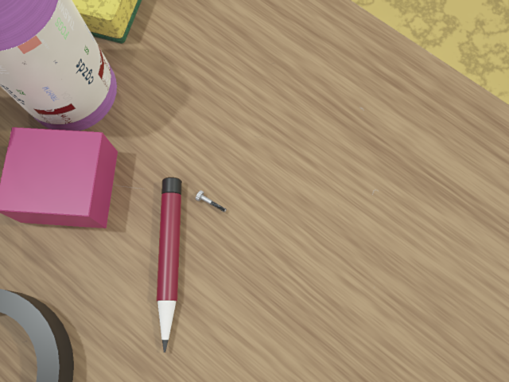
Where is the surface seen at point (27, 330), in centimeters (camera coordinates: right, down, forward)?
(-13.3, 8.2, 31.1)

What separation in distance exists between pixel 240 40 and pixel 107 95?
0.10 metres

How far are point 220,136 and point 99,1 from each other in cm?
12.3

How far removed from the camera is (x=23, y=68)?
0.29 m

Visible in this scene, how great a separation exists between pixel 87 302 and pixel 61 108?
12.4cm

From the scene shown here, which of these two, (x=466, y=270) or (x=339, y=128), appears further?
(x=339, y=128)

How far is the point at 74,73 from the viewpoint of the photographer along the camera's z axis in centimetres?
31.5

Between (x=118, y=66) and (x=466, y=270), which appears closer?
(x=466, y=270)

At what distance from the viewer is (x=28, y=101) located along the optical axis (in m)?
0.32

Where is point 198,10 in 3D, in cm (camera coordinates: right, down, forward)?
(-4.2, -13.4, 39.4)

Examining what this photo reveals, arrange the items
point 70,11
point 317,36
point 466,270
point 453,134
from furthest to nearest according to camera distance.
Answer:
1. point 317,36
2. point 453,134
3. point 466,270
4. point 70,11

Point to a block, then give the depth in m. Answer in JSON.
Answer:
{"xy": [58, 177], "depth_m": 0.324}

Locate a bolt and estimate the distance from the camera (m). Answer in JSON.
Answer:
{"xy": [207, 200], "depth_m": 0.349}

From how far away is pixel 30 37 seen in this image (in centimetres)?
26.8

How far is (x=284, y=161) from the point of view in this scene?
14.18 inches

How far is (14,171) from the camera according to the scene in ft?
1.07

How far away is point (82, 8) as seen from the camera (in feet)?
1.18

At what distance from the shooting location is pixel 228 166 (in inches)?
14.19

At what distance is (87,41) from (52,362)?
0.622ft
